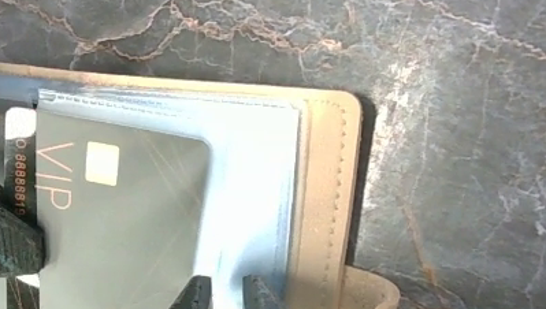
What depth would a depth sensor at the camera report for point column 491, row 224? A rough figure will do.
128 millimeters

What is the direct line distance between point column 315, row 239 and point column 491, row 224? A rough figure will do.
40 millimeters

Estimate the camera's range to point column 204, row 145. A rough figure will do.
149 millimeters

Between point column 363, row 245 and point column 524, row 196, what's the distance? A rough figure will do.
37 millimeters

So how far away from us is point column 390, row 54 in this picture? A rough figure will do.
140 millimeters

How far does the camera sit from point column 315, row 239? A rough figure will do.
143 millimeters

